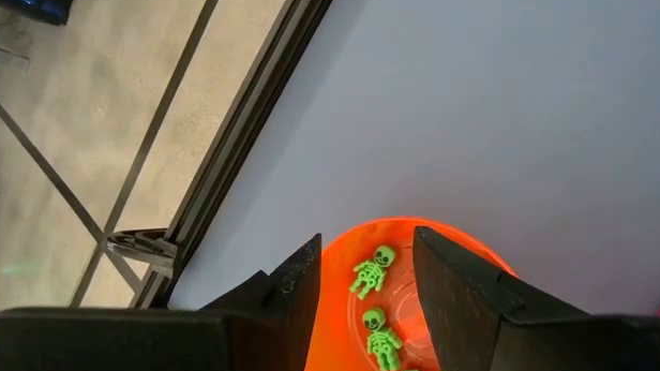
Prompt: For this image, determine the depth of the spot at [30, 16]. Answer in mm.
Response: Depth: 1964 millimetres.

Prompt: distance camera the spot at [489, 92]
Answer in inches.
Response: 7.3 inches from the camera.

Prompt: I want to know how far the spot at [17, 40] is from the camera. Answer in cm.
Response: Approximately 227.0 centimetres.

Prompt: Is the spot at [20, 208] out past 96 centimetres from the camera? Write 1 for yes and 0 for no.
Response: 1

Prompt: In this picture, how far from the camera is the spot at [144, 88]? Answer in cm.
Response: Approximately 162.4 centimetres.

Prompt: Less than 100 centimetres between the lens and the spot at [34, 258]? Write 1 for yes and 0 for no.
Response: 0

